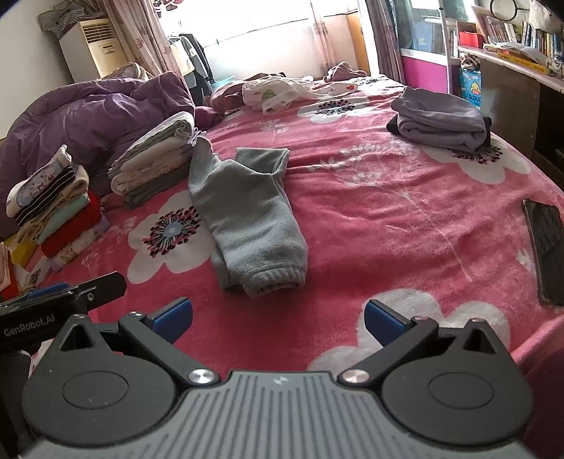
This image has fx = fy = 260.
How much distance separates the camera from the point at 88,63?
~120.5 cm
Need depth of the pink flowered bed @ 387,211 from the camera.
~33.4 cm
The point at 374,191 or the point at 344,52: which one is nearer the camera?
the point at 374,191
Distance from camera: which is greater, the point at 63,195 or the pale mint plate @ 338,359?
I can't answer that: there isn't a pale mint plate in the photo.
